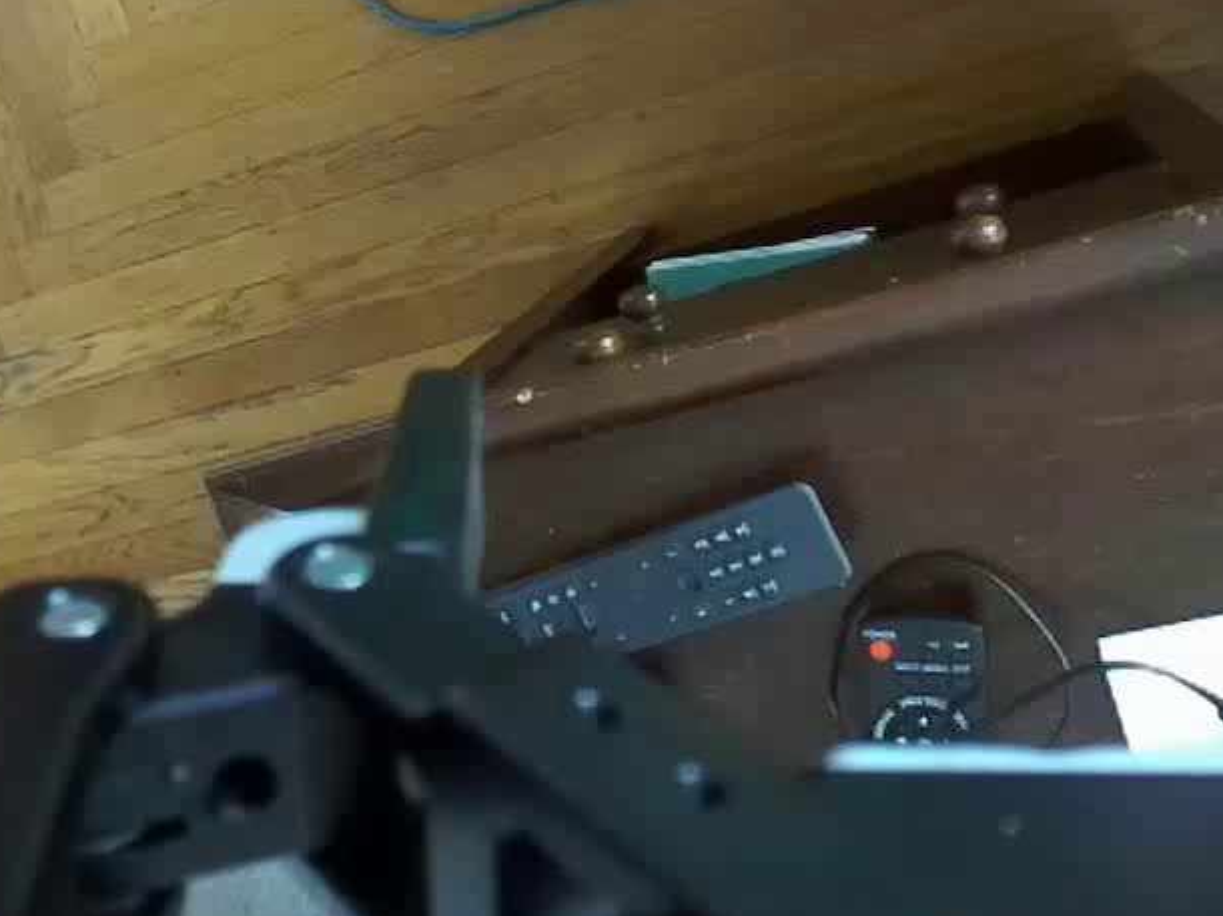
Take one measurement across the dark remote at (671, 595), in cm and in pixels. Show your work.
Real span ≈ 4.5 cm
Edge pixels: (650, 536), (685, 634)
Span in pixels = sqrt((685 - 650)^2 + (634 - 536)^2) = 104 px
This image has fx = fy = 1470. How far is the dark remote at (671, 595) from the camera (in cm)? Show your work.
Distance = focal length * real span / span in pixels = 1470 * 4.5 / 104 = 63.6 cm
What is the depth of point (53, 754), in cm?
9.2
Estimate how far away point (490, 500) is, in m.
0.653
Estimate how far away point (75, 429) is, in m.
1.529
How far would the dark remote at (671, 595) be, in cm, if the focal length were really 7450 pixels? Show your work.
Distance = focal length * real span / span in pixels = 7450 * 4.5 / 104 = 322.4 cm
